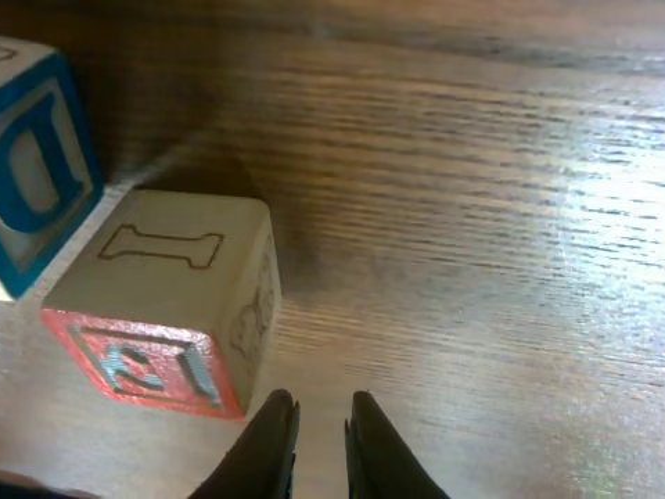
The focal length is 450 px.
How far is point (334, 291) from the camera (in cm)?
10.1
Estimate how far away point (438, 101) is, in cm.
6.6
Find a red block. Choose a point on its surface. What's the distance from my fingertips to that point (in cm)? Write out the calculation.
Where the fingertips would meet: pixel (317, 413), depth ~ 9.5 cm
Red block: pixel (164, 333), depth ~ 6.6 cm
Forward = object depth - fingertip depth = 6.6 - 9.5 = -2.9 cm
Right of the fingertips ~ -2.3 cm
Down from the fingertips ~ -2.2 cm
Straight-line distance = sqrt(forward**2 + right**2 + down**2) = sqrt((-2.9)**2 + (-2.3)**2 + (-2.2)**2) = 4.3 cm
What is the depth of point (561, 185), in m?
0.072
